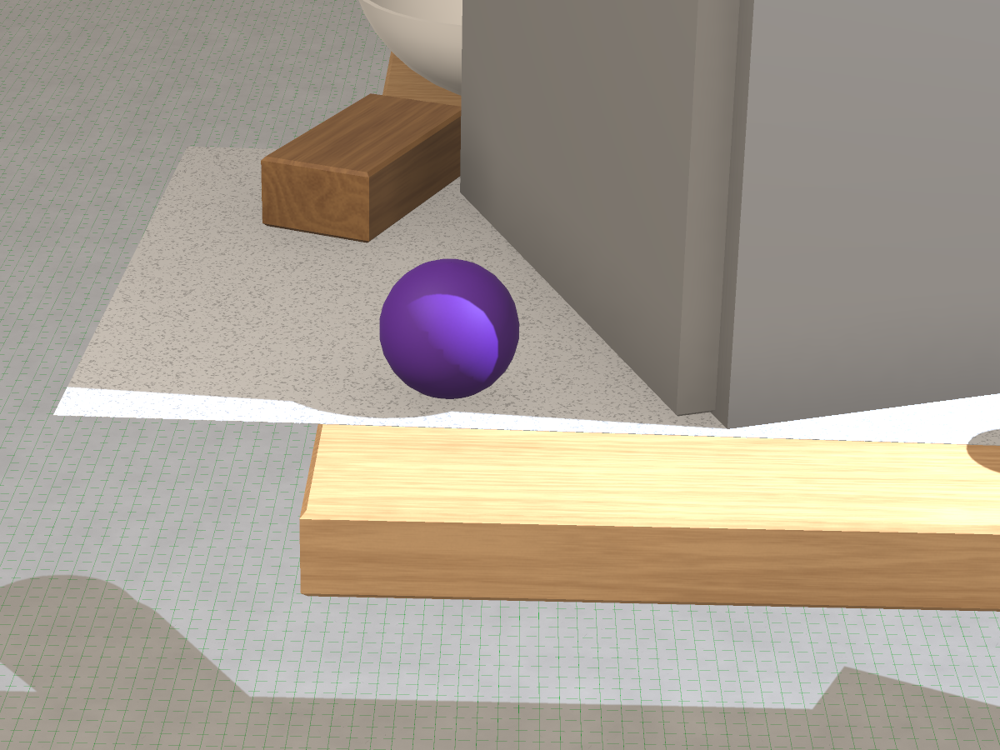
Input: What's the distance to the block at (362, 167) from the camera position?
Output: Its depth is about 93.3 centimetres.
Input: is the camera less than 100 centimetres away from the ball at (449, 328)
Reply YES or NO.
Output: YES
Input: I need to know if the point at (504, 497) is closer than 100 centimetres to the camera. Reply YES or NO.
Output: YES
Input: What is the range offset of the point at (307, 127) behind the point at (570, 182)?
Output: by 289.2 centimetres
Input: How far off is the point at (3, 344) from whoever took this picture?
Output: The depth is 293.3 centimetres.
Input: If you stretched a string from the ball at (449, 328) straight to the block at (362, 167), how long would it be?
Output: About 17.5 centimetres apart.
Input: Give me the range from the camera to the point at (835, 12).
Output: I'd say 73.9 centimetres.
